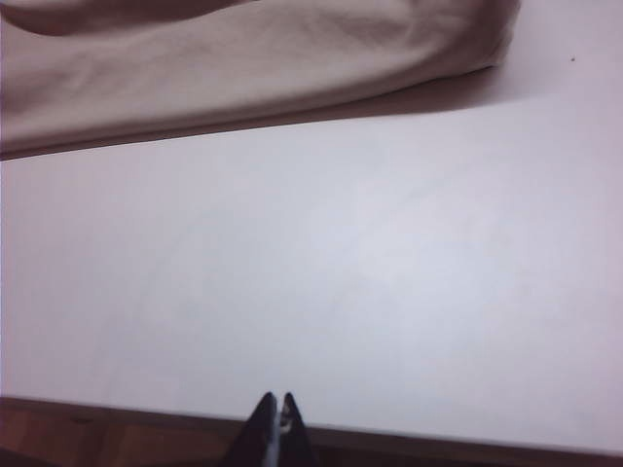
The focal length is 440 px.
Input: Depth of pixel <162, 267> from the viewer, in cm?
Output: approximately 22.3 centimetres
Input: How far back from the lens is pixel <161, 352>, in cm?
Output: approximately 18.9 centimetres
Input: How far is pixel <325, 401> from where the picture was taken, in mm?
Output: approximately 156 millimetres
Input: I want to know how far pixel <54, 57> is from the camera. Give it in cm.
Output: approximately 42.2 centimetres
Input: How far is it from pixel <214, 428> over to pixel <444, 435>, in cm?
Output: approximately 8.6 centimetres
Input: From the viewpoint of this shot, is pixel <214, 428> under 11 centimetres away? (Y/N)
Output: N
